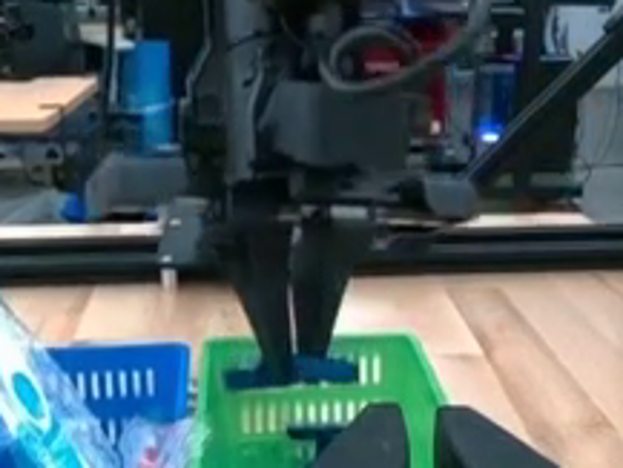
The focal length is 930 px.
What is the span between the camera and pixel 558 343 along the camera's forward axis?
0.629 meters

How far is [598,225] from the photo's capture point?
0.823 m

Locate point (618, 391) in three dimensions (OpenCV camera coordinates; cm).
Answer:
(18.6, 9.6, 55.3)

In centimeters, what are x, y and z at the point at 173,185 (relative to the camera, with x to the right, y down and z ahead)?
(-5.7, -2.0, 39.0)

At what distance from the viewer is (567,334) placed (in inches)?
25.43

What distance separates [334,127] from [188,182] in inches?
2.63

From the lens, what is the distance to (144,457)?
389 millimetres

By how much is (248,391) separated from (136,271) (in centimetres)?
30.6

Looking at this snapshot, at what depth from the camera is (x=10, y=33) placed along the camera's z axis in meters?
2.566

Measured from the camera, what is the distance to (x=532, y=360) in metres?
0.602

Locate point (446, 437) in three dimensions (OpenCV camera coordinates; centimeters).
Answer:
(1.4, 2.2, 9.7)

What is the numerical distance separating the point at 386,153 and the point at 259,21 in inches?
3.12

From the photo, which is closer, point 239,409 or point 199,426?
point 199,426

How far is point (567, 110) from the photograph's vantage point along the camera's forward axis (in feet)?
2.502

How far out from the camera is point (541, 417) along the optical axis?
0.524 m

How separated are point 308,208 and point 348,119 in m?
0.058

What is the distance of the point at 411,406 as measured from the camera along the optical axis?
45.7cm

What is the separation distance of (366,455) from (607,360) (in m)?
0.550
